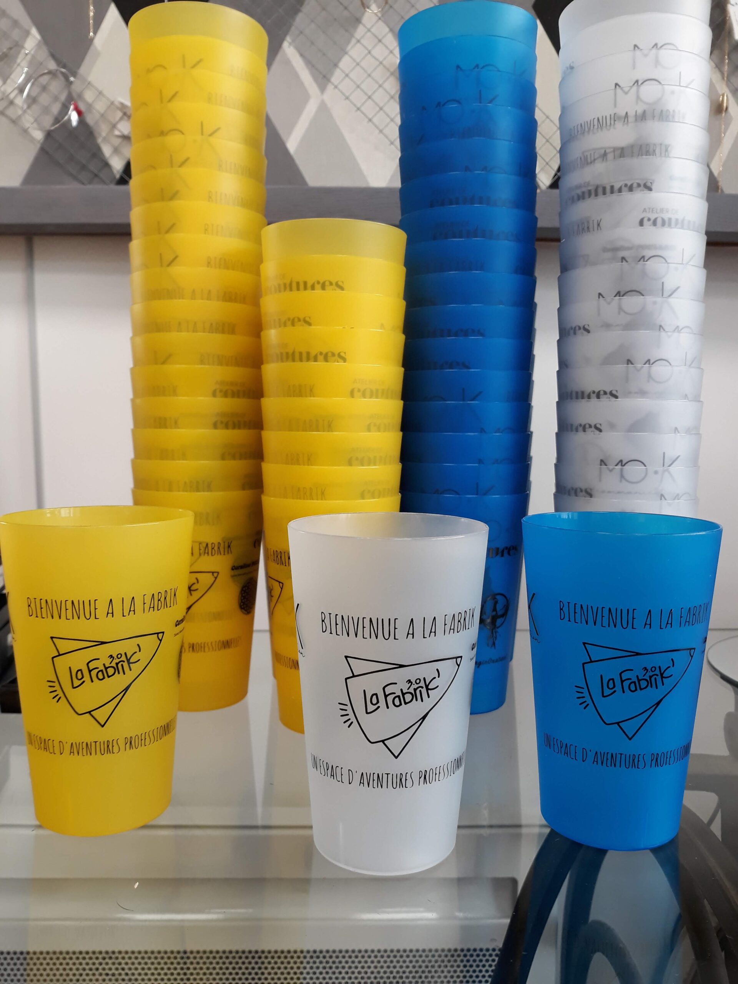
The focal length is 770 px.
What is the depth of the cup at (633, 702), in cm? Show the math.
Edge pixels: (621, 513), (621, 852)
True size ≈ 13.7 cm
Size in the image = 852 - 513 = 339 px
Depth = focal length · true size / size in the image = 770 · 13.7 / 339 = 31.1 cm
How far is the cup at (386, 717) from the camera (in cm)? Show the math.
Edge pixels: (386, 514), (386, 876)
True size ≈ 13.8 cm
Size in the image = 876 - 514 = 362 px
Depth = focal length · true size / size in the image = 770 · 13.8 / 362 = 29.4 cm
